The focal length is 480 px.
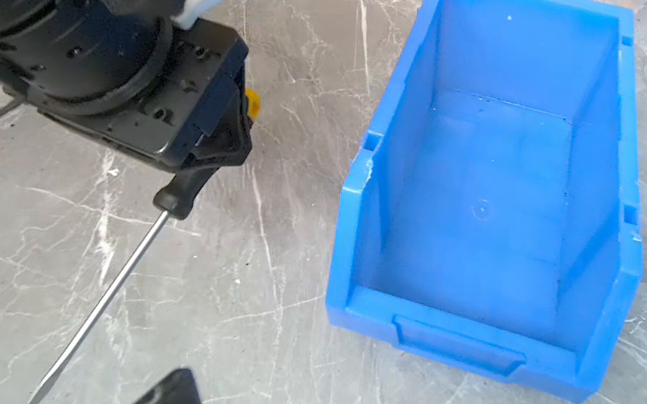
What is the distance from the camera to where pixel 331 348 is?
13.05 inches

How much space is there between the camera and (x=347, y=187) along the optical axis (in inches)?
10.05

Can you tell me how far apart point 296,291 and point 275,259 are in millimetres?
28

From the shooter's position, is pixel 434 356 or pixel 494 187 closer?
pixel 434 356

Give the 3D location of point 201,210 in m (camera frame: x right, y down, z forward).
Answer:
(-0.085, 0.002, 0.393)

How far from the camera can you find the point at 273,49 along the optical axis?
0.475 m

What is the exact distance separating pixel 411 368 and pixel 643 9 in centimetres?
44.5

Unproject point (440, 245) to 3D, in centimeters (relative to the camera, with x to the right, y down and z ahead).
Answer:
(8.5, 2.9, 35.1)

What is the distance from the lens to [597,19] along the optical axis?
1.009 ft

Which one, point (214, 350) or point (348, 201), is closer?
point (348, 201)

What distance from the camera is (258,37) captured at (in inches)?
19.06

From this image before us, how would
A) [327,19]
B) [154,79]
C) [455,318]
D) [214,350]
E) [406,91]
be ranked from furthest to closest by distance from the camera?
1. [327,19]
2. [214,350]
3. [406,91]
4. [455,318]
5. [154,79]

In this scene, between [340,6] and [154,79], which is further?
[340,6]

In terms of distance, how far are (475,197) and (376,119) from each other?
13.2 cm

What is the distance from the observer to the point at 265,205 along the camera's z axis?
38.9 cm

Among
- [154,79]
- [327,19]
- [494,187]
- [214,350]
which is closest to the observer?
[154,79]

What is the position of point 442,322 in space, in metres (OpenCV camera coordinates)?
(0.066, 0.061, 0.272)

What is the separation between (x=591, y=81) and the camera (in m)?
0.345

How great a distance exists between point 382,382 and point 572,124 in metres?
0.250

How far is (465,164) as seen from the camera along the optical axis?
1.250 ft

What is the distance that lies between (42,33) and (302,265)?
0.693 ft

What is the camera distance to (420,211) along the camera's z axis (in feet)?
1.200

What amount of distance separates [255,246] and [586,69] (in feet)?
0.926
